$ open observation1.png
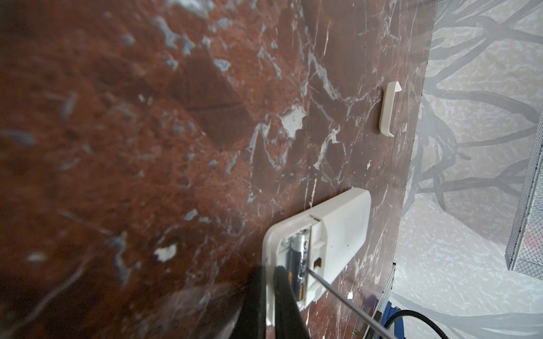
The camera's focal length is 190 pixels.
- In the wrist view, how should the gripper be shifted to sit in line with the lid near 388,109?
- 0.136 meters right and 0.048 meters up
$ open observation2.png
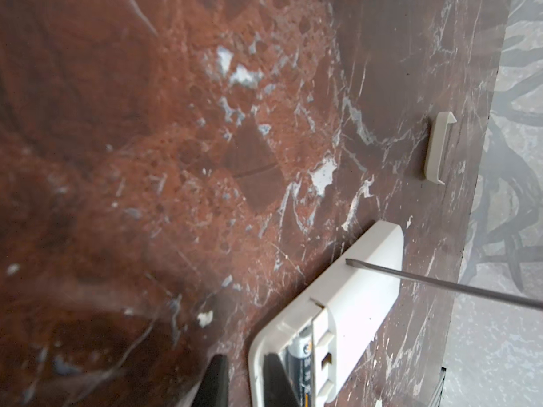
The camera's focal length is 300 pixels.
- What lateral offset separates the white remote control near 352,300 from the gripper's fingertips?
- 0.052 meters right
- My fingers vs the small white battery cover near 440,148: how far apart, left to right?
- 0.168 meters right
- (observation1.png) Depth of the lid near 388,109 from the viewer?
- roughly 0.215 meters
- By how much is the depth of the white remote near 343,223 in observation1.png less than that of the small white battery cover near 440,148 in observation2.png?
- 0.119 meters
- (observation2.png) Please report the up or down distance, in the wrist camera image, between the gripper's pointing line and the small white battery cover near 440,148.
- 0.011 meters up
